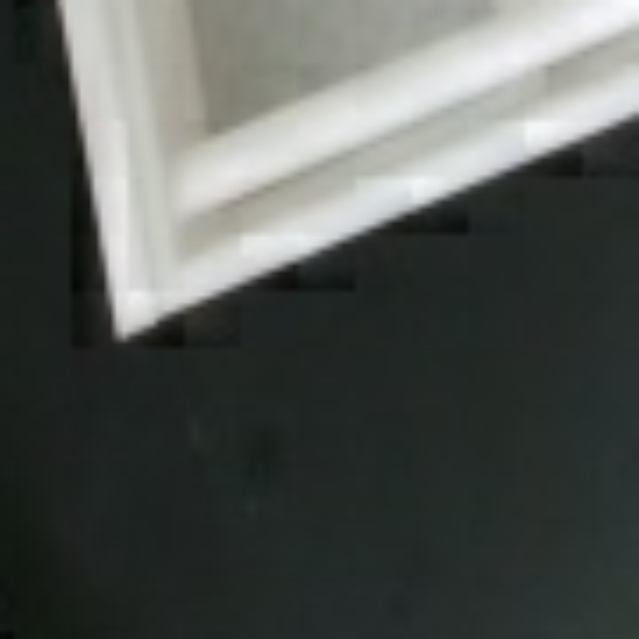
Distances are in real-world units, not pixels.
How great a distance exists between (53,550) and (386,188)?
10.5 cm

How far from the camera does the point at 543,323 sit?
9.50 inches

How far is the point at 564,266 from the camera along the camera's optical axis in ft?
0.788

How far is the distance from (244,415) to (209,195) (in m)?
0.060

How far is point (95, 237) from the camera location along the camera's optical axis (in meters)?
0.245

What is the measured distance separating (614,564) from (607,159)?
0.051 meters

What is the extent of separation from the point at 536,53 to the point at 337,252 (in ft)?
0.221

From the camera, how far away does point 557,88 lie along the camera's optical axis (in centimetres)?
18.3

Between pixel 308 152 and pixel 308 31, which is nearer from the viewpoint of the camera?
pixel 308 152

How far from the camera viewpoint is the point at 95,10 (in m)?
0.179

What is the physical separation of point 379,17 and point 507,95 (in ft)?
0.184

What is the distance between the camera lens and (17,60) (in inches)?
9.55

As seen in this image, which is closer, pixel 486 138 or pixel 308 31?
pixel 486 138

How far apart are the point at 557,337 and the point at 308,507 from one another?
0.059 metres

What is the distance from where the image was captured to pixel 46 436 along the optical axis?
0.816 ft

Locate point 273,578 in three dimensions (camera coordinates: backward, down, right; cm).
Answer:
(-24.9, 3.2, -1.0)

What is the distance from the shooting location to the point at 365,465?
0.246 meters

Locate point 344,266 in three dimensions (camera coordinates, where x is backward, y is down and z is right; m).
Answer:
(-0.243, -0.006, 0.005)

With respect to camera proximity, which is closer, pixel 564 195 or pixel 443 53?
pixel 443 53

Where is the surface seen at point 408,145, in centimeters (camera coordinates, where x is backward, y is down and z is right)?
(-18.6, -1.6, 1.5)

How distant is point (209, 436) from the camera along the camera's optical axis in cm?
24.7
